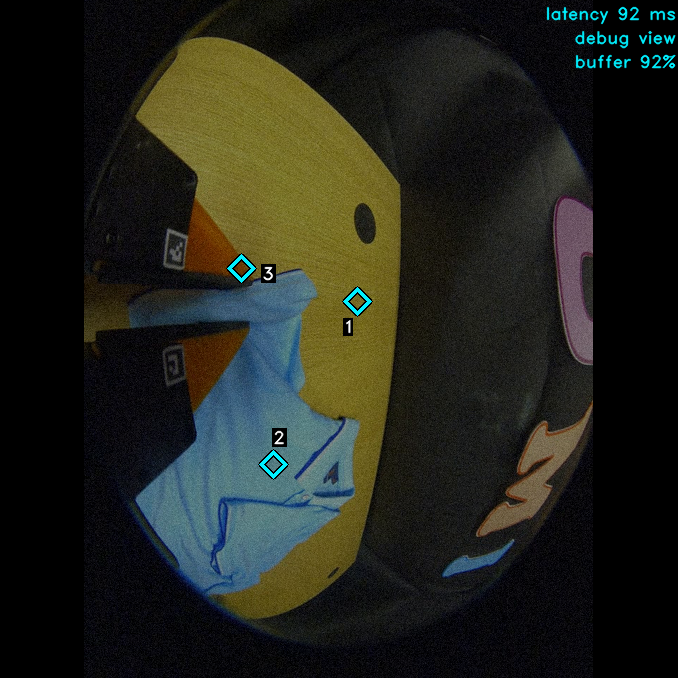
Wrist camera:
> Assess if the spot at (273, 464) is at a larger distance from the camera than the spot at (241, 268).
yes
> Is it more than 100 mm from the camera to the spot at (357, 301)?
yes
